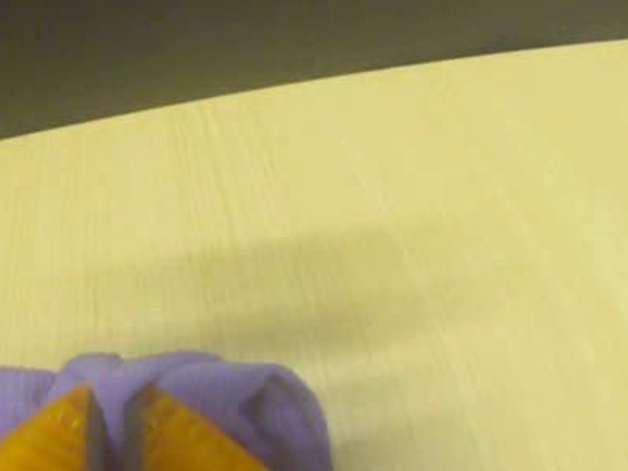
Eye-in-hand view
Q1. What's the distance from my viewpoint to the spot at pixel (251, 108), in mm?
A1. 262

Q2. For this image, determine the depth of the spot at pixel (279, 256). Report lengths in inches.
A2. 8.1

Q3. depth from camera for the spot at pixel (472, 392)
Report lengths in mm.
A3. 175

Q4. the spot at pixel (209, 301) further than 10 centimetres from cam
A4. yes

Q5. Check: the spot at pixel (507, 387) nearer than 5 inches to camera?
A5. no

